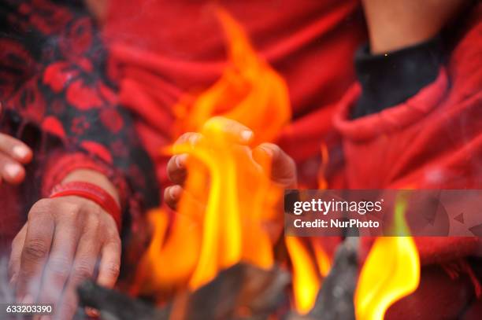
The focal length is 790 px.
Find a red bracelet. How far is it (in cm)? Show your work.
Location: (90, 196)
Endpoints: (57, 185), (120, 208)
Size in pixels = sqrt((120 - 57)**2 + (208 - 185)**2) = 67 px
Real size ~ 6.0 cm
Distance = focal length * real size / size in pixels = 790 * 6.0 / 67 = 70.7 cm
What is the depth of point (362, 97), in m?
0.769
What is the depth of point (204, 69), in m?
0.809
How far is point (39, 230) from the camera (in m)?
0.653
